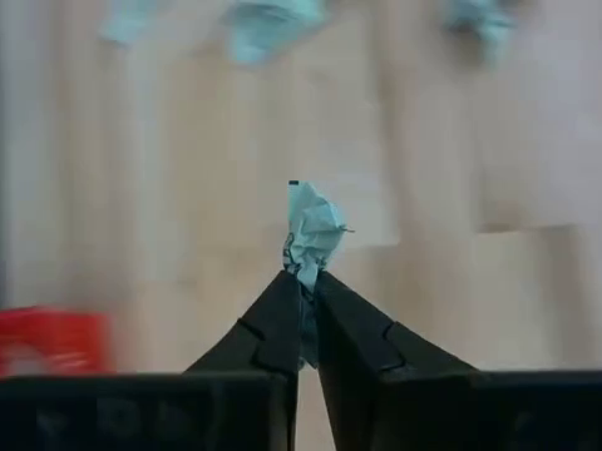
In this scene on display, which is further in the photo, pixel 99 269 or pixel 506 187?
pixel 99 269

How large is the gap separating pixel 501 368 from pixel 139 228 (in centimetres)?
23.7

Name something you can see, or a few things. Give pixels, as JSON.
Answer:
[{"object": "packet", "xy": [312, 232]}]

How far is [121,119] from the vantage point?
29.2 centimetres

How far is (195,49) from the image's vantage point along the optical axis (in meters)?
0.275

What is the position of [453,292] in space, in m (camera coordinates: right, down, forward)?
(0.080, 0.035, 0.220)

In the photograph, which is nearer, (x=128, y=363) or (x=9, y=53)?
(x=128, y=363)

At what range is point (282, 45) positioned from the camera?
253 mm

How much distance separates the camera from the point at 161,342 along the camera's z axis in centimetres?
27.3

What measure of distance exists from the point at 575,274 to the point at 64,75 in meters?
0.367

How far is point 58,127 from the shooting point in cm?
31.1

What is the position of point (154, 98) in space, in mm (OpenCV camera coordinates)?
(-104, -91, 284)

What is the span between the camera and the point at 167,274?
27.4cm

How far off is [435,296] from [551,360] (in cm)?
6.0

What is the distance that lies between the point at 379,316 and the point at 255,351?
0.027 meters

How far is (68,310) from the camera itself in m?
0.299

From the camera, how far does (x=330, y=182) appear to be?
24.2 cm

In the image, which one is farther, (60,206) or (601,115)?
(60,206)
